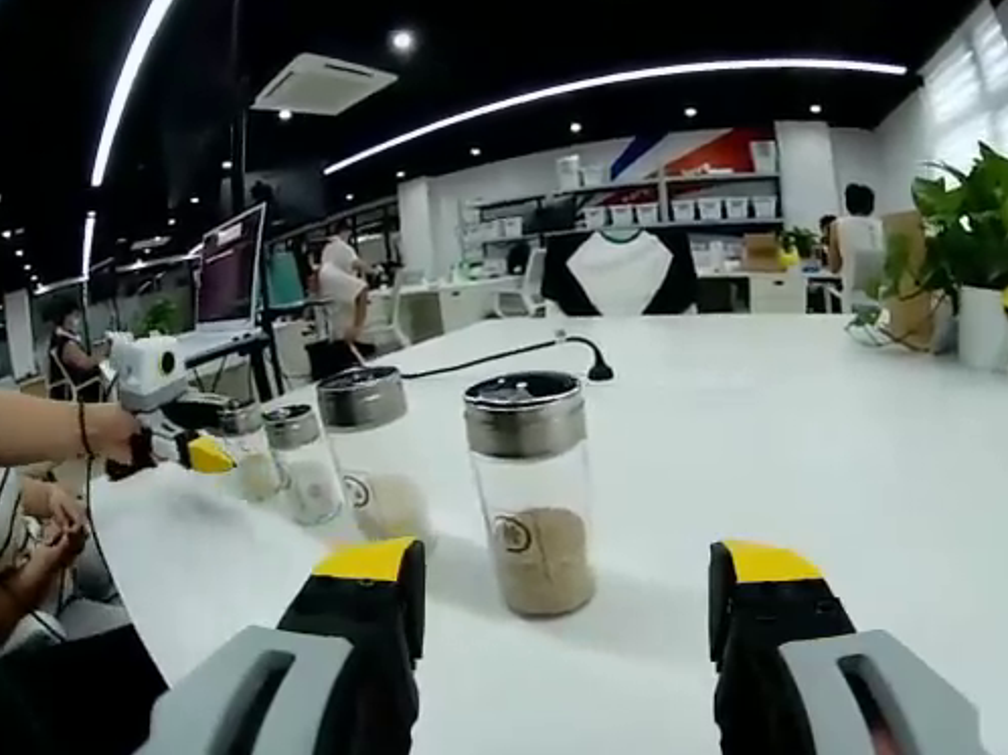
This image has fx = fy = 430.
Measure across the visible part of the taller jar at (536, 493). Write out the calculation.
Physical span ≈ 4.8 cm
Opposite edges: (481, 497), (588, 490)
Apparent span = sqrt((588 - 481)^2 + (497 - 490)^2) = 107 px
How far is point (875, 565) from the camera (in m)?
0.179
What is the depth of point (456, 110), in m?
4.037
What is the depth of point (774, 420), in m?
0.406
